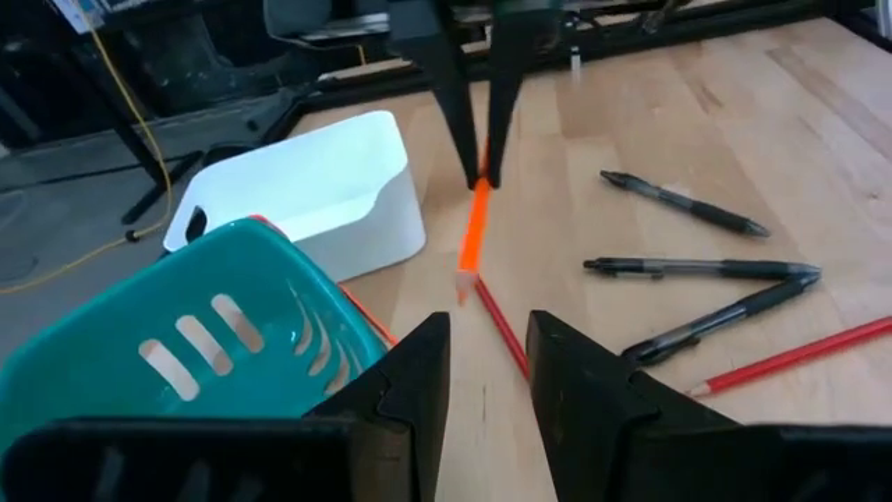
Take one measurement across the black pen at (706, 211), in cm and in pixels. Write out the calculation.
Physical size ≈ 14.1 cm
Edge pixels: (601, 172), (768, 235)
Size in the image = sqrt((768 - 601)^2 + (235 - 172)^2) = 178 px
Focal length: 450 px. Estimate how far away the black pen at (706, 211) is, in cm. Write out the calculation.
Distance = focal length * physical size / size in the image = 450 * 14.1 / 178 = 35.6 cm
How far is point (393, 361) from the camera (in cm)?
7.6
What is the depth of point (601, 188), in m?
0.398
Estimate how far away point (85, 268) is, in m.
2.264
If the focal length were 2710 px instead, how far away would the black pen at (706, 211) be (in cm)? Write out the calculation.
Distance = focal length * physical size / size in the image = 2710 * 14.1 / 178 = 214.7 cm
